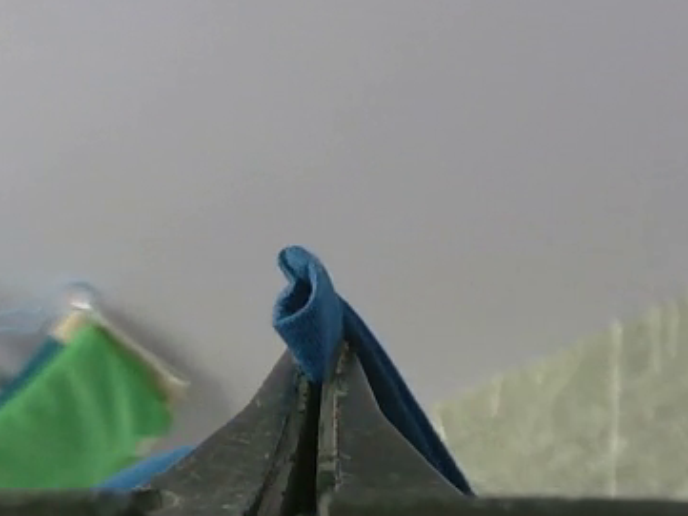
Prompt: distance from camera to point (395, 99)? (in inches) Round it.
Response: 27 in

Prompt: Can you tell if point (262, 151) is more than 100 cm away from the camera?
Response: no

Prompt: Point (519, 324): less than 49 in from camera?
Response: yes

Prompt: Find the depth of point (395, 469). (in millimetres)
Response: 85 mm

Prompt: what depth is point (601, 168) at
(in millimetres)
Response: 722 mm

